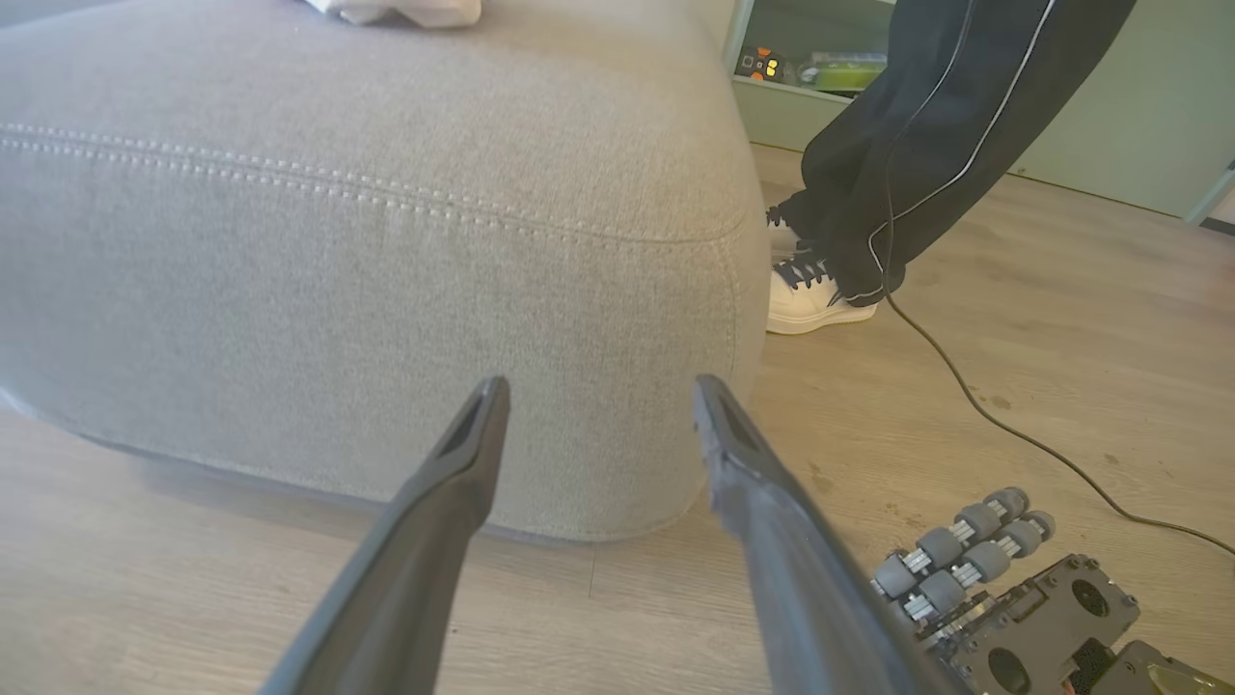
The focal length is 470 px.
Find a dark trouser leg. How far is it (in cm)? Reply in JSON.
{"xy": [1035, 46], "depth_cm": 46.5}
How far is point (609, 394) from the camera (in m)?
0.241
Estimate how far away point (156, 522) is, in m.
0.400
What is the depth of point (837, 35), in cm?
134.0
